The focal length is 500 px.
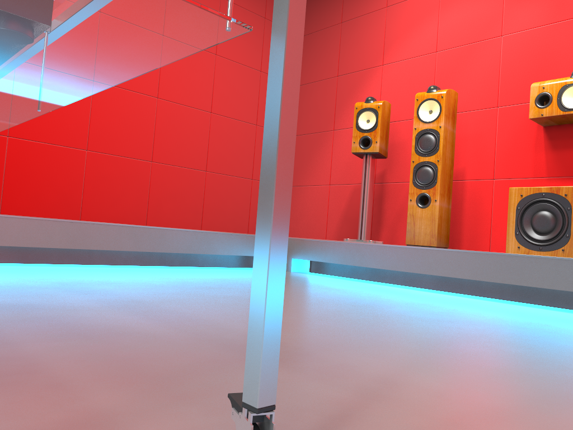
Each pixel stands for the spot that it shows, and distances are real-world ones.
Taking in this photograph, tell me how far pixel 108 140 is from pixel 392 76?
7.53 ft

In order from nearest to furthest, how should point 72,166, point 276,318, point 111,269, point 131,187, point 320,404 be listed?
point 276,318
point 320,404
point 111,269
point 72,166
point 131,187

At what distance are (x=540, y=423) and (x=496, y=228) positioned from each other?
111 inches

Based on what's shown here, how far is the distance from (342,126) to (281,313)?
13.3 ft

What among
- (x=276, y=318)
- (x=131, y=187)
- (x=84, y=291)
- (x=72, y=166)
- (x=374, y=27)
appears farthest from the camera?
(x=374, y=27)

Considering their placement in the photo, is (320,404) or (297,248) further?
(297,248)

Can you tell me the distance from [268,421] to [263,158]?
0.87 ft

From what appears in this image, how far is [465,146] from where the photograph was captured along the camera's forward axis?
3.56 meters

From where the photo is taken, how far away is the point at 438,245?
3.11 m

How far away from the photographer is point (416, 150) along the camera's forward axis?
126 inches

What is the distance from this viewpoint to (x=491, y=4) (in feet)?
11.5

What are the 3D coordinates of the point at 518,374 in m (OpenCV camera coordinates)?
(0.48, 0.33, 1.02)

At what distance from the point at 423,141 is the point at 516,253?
1003 millimetres

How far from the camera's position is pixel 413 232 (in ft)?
10.4

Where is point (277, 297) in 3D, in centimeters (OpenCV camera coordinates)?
(-1, 8, 50)

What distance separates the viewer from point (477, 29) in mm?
3569

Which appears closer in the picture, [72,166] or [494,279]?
[494,279]

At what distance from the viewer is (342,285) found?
2.80 metres

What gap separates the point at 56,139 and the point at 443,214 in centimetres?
261

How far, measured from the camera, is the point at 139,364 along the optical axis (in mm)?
879

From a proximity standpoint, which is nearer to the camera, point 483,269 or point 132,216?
point 483,269

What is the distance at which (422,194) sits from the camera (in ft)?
10.3

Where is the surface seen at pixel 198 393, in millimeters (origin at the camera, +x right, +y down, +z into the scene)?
(-132, 269, 746)
